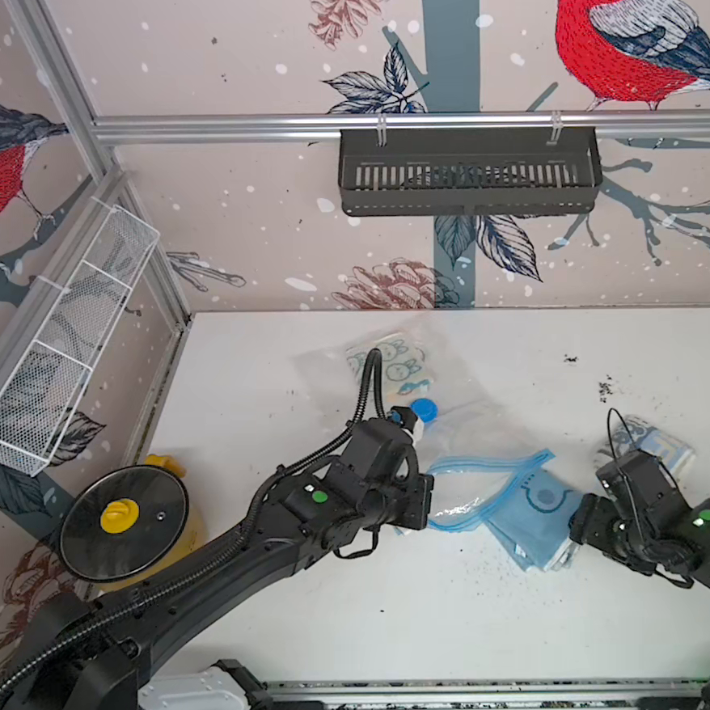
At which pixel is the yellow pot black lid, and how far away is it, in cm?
(124, 519), 79.1 cm
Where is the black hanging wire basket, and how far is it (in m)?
(382, 171), 0.954 m
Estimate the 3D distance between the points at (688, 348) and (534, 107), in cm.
56.5
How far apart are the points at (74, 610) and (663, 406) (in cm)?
95.6
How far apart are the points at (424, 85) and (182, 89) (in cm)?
37.9
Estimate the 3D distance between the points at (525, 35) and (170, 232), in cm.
70.8
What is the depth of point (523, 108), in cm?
95.3
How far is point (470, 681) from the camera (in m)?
0.81
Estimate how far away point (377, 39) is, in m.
0.88
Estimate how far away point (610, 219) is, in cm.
112.0
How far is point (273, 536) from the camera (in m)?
0.54
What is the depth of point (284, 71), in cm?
90.7
